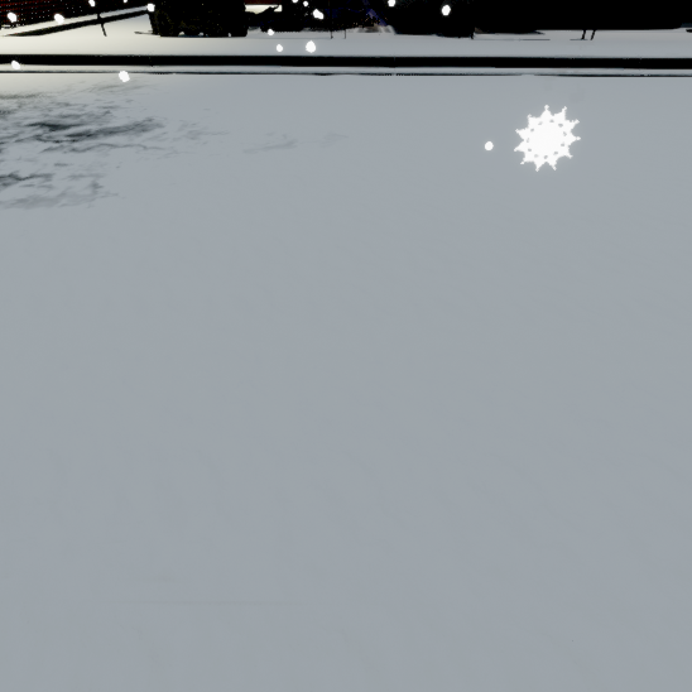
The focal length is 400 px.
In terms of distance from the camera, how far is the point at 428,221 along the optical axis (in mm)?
3322

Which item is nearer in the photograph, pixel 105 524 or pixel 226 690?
pixel 226 690

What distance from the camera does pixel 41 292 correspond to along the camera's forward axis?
2.66m

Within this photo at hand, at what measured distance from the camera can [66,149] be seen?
15.6ft

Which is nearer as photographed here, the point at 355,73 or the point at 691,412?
the point at 691,412

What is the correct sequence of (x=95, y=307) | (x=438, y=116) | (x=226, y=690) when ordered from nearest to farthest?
(x=226, y=690), (x=95, y=307), (x=438, y=116)

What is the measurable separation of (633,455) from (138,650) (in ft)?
6.50

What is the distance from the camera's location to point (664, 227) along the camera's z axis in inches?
127

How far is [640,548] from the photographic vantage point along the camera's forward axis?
56.3 inches

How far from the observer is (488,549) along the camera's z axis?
4.75 ft

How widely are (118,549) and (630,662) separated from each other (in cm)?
171

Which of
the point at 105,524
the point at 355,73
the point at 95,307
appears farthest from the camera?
the point at 355,73

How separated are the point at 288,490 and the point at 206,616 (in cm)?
48

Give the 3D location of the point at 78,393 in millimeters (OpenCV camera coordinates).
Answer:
(-1296, 230, 2009)

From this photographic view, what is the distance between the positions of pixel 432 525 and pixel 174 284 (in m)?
2.16

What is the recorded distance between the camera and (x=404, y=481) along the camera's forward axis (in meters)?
1.65

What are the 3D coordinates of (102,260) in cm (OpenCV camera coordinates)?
(-173, -61, 294)

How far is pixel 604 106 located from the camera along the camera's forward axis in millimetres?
6120

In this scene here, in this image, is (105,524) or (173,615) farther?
(105,524)

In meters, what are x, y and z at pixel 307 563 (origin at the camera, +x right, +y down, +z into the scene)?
(-0.13, 0.77, 1.43)

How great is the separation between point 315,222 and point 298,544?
2523 mm

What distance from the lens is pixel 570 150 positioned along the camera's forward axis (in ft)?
15.1

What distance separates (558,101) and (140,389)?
295 inches
